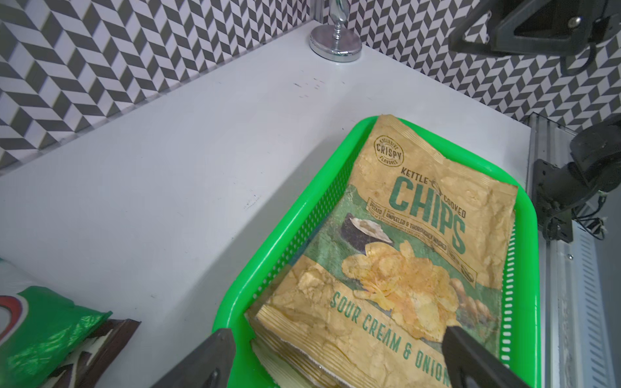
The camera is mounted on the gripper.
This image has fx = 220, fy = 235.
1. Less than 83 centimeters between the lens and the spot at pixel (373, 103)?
Yes
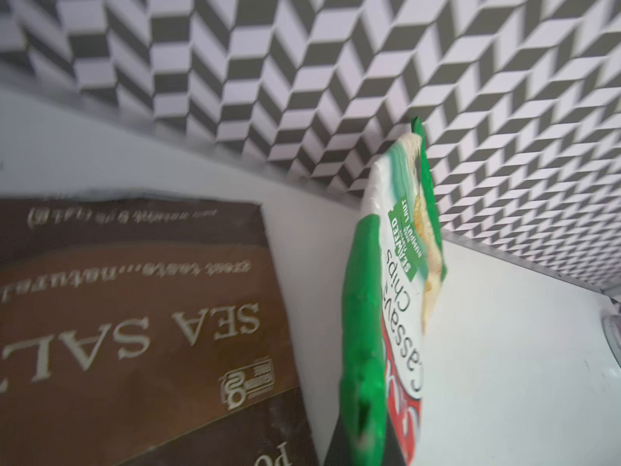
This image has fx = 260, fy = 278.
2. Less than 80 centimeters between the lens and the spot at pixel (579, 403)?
Yes
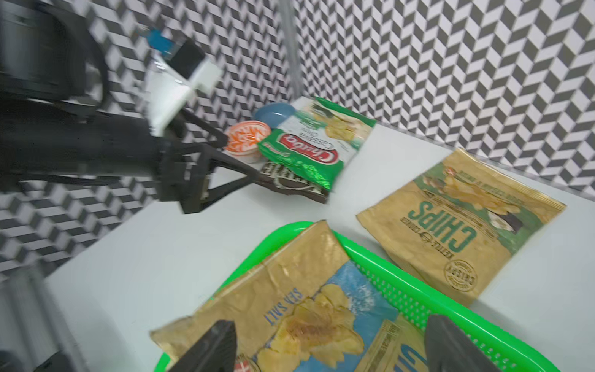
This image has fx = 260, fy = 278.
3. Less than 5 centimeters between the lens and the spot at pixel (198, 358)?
No
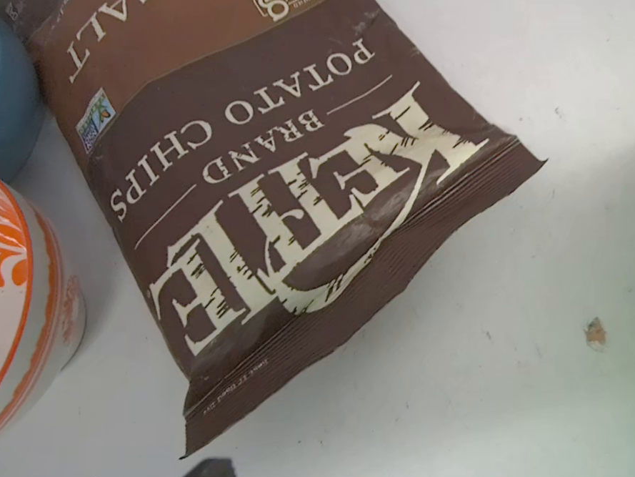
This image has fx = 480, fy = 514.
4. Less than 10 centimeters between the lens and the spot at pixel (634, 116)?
No
